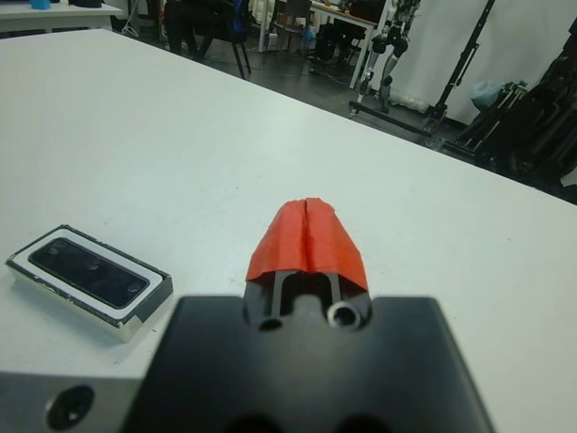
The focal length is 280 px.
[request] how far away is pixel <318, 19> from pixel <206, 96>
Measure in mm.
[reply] That's roughly 3991 mm.
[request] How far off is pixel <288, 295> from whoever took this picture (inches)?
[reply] I'd estimate 2.8 in.
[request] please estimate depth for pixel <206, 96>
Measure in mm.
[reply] Its depth is about 570 mm.
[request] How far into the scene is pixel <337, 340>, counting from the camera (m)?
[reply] That's 0.050 m.
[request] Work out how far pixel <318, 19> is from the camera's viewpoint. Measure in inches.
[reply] Close to 148.1 in.
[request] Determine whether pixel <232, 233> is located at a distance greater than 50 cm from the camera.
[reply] Nope.
